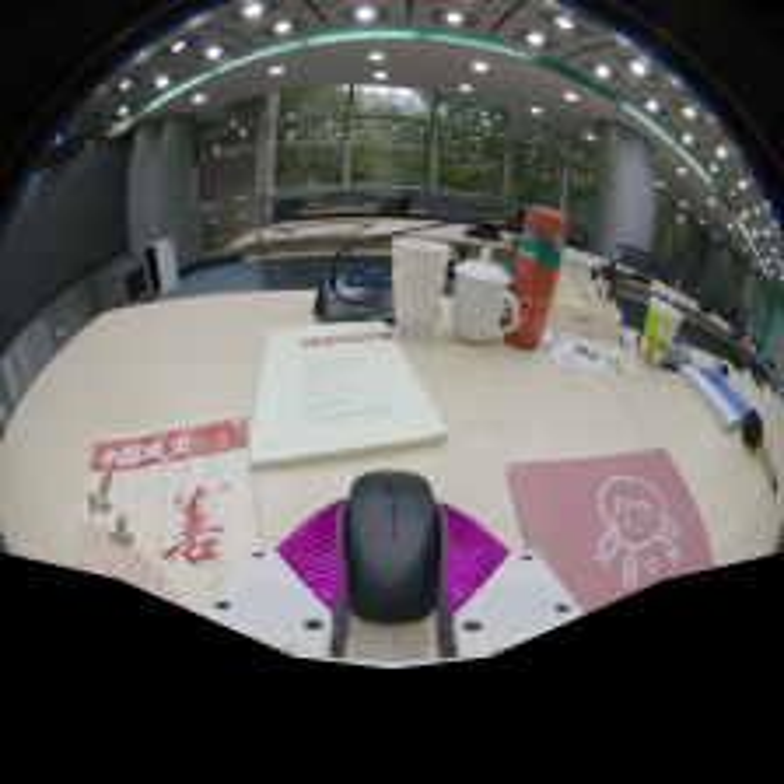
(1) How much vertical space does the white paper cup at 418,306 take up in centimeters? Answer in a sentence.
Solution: It's 8.4 cm tall.
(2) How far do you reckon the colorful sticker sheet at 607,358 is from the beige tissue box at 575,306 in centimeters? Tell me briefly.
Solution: roughly 13.2 cm
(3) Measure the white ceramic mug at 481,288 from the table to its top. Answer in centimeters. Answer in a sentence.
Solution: It stands 11.2 cm high.
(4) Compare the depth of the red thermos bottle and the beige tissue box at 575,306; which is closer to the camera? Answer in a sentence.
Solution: It looks like the red thermos bottle is nearer.
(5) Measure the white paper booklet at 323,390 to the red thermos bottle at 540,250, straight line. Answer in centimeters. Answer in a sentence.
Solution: It's about 34.8 cm.
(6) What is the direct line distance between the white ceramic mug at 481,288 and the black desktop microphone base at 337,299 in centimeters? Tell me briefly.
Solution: 24.1 cm
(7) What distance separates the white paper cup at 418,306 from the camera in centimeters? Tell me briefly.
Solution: About 41.4 cm.
